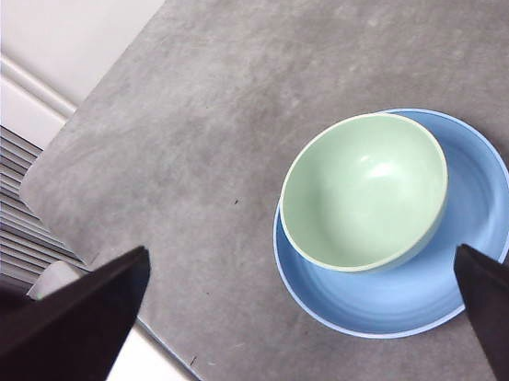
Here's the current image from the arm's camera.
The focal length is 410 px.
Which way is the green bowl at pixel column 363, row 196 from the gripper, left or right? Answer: right
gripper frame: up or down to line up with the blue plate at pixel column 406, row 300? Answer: down
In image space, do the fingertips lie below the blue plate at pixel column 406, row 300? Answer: no
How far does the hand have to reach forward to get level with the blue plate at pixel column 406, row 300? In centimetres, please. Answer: about 14.6 cm
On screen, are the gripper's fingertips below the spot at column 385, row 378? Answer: no
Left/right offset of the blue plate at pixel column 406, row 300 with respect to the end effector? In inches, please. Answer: 3.0 in to the right
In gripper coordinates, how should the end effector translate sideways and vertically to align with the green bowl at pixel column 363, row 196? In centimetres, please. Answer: 5.5 cm to the right, then 9.4 cm down
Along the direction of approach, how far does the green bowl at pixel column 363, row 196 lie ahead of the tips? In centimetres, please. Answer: about 23.1 cm
